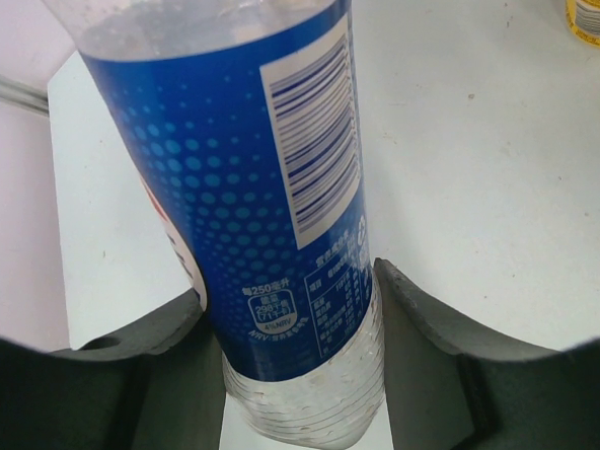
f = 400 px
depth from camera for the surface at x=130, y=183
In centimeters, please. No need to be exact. ~53 centimeters
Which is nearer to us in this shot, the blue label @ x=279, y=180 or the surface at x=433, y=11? the blue label @ x=279, y=180
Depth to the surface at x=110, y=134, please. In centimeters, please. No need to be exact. ~57 centimeters
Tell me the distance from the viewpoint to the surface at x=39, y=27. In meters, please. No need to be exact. ~0.63 meters
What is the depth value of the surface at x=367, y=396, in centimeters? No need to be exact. ~12 centimeters
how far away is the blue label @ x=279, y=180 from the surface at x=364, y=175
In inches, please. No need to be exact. ~11 inches
